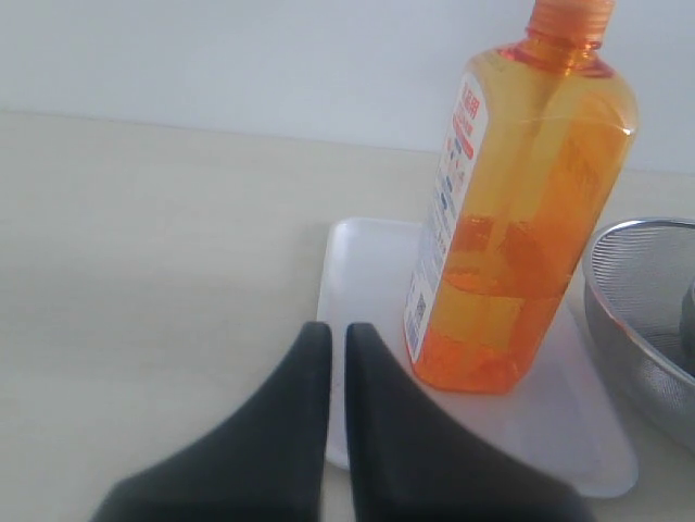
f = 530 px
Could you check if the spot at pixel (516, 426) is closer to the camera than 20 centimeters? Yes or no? no
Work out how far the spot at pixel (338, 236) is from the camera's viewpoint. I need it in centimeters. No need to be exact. 47 centimeters, roughly.
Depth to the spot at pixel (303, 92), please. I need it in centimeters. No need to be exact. Estimated at 61 centimeters.
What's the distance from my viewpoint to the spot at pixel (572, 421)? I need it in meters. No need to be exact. The camera is 0.33 meters from the spot at pixel (572, 421).
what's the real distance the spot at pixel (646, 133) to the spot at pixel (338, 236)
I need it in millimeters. About 427 millimeters, straight-line.
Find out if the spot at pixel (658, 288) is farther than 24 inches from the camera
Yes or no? no
